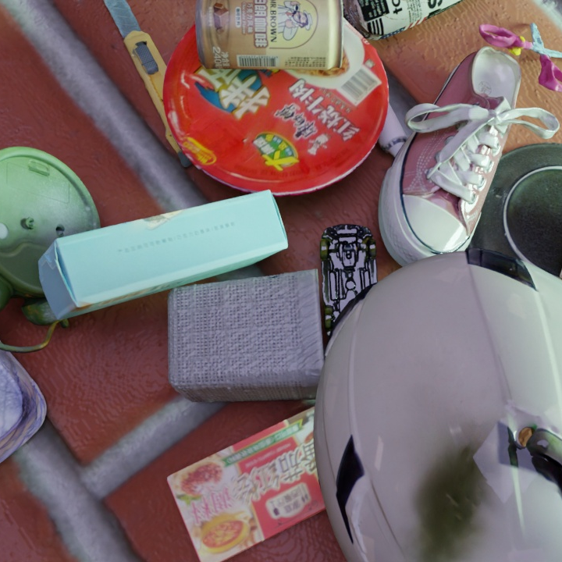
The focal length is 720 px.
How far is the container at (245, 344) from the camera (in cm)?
55.9
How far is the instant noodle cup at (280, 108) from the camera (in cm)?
63.5
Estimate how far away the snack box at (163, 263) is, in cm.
54.8
